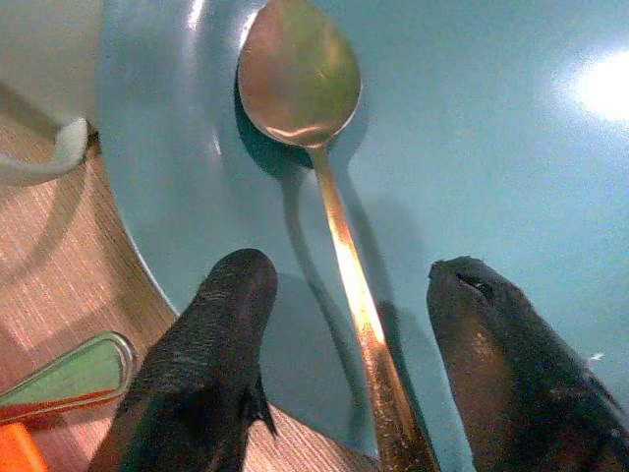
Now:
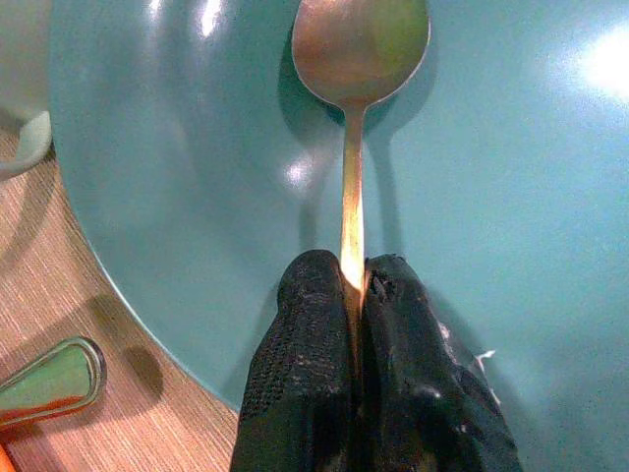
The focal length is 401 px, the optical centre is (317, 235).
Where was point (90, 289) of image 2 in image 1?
[117, 287]
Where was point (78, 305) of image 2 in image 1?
[104, 302]
